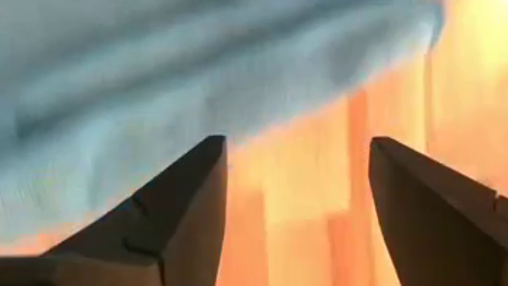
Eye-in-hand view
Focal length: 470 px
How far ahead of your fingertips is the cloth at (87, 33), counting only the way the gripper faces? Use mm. Looking down the gripper's axis, the fingertips are behind the cloth at (87, 33) by 78 millimeters.
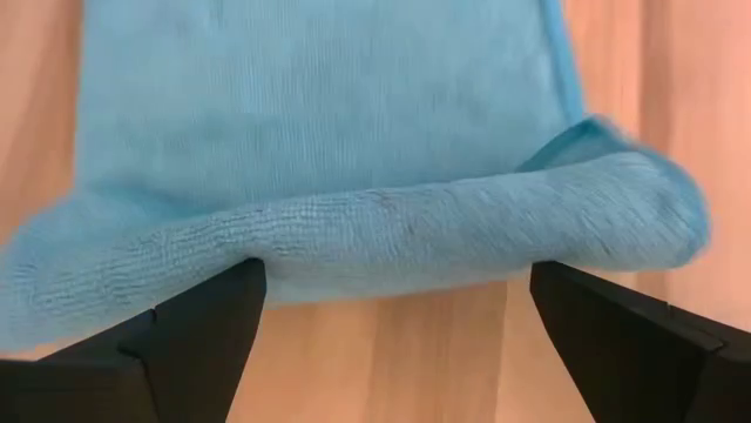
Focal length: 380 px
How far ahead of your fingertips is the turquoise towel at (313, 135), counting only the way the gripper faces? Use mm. Looking down the gripper's axis, the fingertips are behind the turquoise towel at (313, 135) by 55 millimeters.
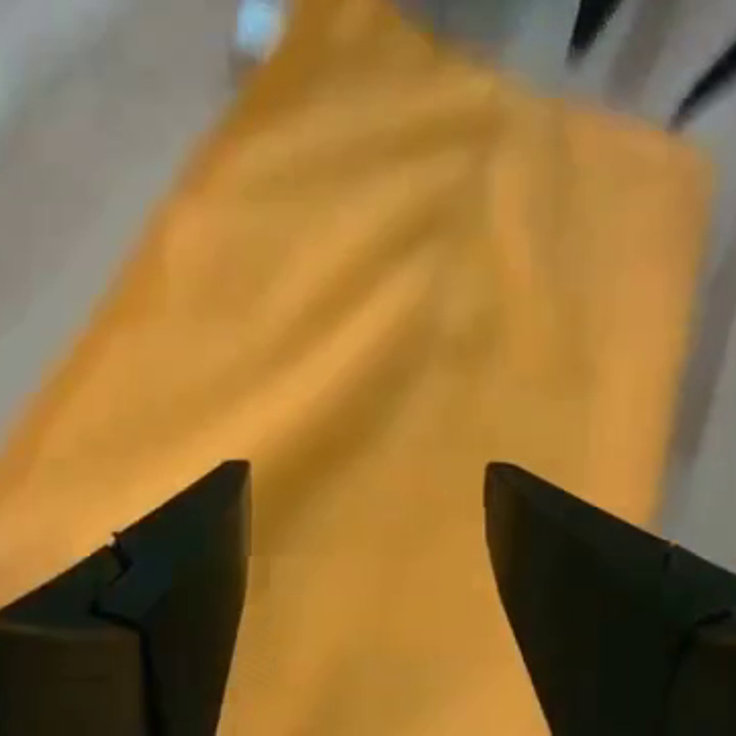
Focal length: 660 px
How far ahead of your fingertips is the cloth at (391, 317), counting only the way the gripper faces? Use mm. Looking down the gripper's axis, the fingertips are behind the cloth at (391, 317) by 116 millimeters.
